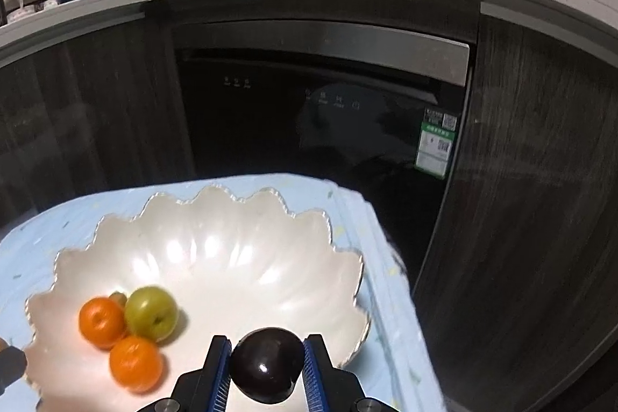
To keep the dark cherry at x=265, y=366 from colliding with the green fruit at x=149, y=310, which sideways direction in the image should it not be moved, right or left? Left.
Suppose a depth sensor's output is colored so far things are bright and near things are dark. Which of the dark cherry at x=265, y=366 or the green fruit at x=149, y=310 shows up darker? The dark cherry.
If a laser pointer held at the dark cherry at x=265, y=366 put its dot on the green fruit at x=149, y=310, in which direction across the image was it shining, left or right? Left.
Suppose the green fruit at x=149, y=310 and the dark cherry at x=265, y=366 were shifted, keeping their distances from the camera, so it looked straight through both. Which would be in front, the dark cherry at x=265, y=366 or the green fruit at x=149, y=310? The dark cherry.
